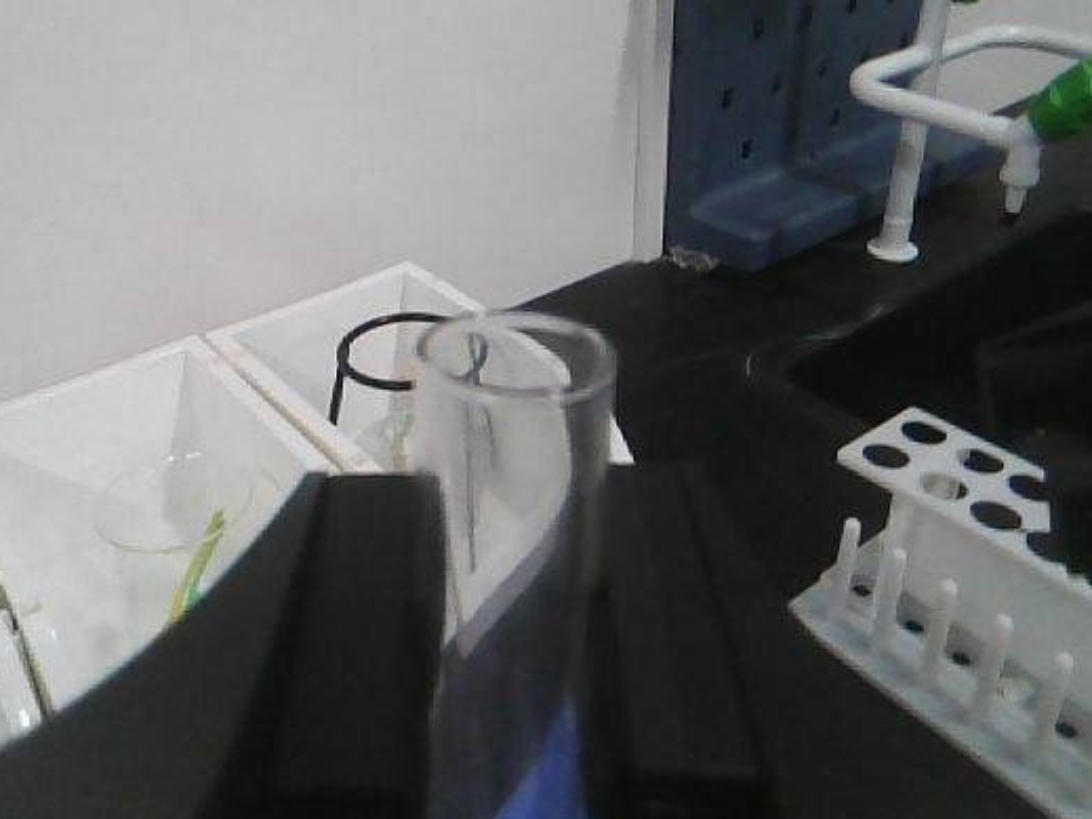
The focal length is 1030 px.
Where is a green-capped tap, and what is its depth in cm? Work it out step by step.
Pixel: (1084, 97)
Opposite edges: (1062, 74), (1089, 127)
Apparent size = sqrt((1089 - 1062)**2 + (127 - 74)**2) = 59 px
Real size ~ 3.8 cm
Depth = focal length * real size / apparent size = 1030 * 3.8 / 59 = 66.3 cm
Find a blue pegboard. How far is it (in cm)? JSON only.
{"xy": [781, 161], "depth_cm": 102.3}
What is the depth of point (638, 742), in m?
0.08
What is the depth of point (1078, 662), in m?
0.48
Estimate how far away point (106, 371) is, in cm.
61.9
